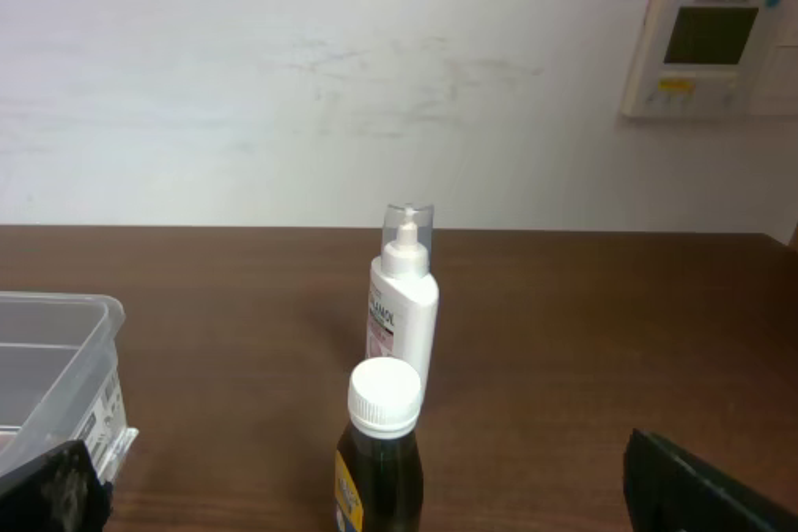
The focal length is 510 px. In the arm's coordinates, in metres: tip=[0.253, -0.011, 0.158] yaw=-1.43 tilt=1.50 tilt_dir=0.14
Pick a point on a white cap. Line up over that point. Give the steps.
White cap: pixel (386, 394)
Where the gripper would land: below the picture
Gap right in the picture ~ 0.020 m
Gap up in the picture ~ 0.089 m
Picture right, in the arm's axes = (cos(yaw), sin(yaw)) = (cos(-1.43), sin(-1.43)) = (0.140, -0.990)
Picture up, in the arm's axes = (-sin(yaw), cos(yaw)) = (0.990, 0.140)
Move = gap right * picture right + gap up * picture up = 0.020 * (0.140, -0.990) + 0.089 * (0.990, 0.140) = (0.091, -0.007) m
Target = tip + move = (0.253, -0.011) + (0.091, -0.007) = (0.344, -0.018) m
Distance to move = sqrt(0.091**2 + (-0.007)**2) = 0.091 m
Already lined up (within 0.02 m)? 0.091 >= 0.02, so no
